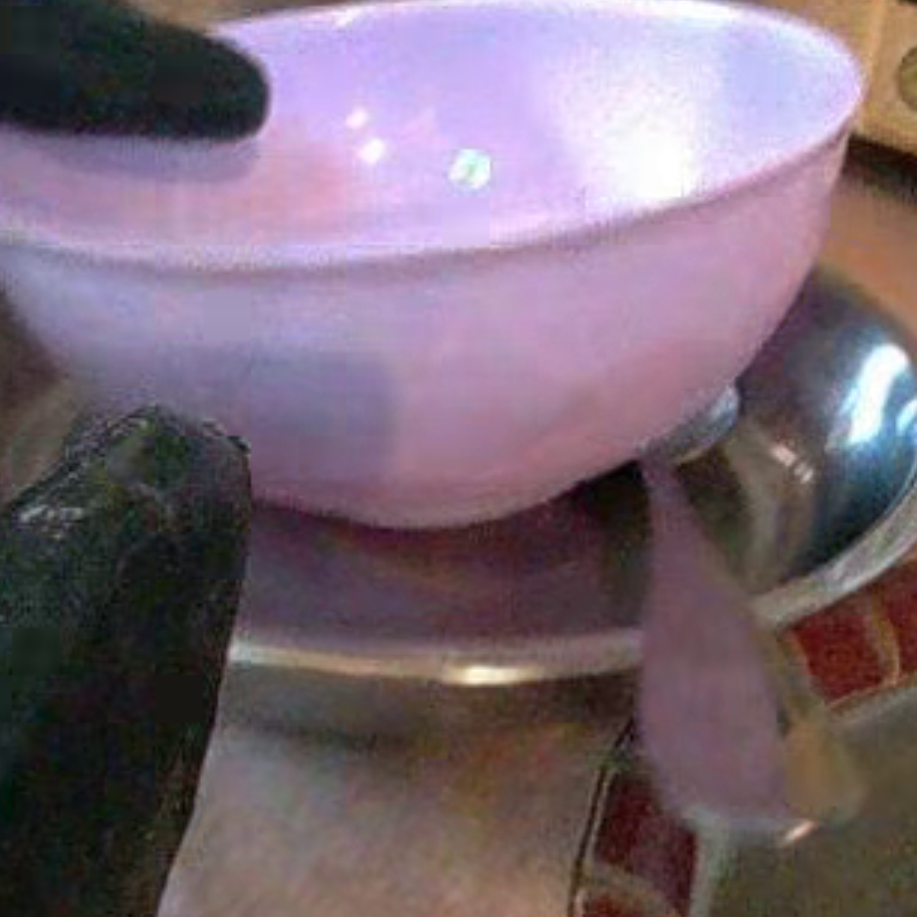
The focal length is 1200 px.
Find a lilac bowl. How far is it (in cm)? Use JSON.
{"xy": [395, 359], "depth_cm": 14.5}
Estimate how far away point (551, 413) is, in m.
0.159
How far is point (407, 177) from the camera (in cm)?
25.1
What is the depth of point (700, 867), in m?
0.158
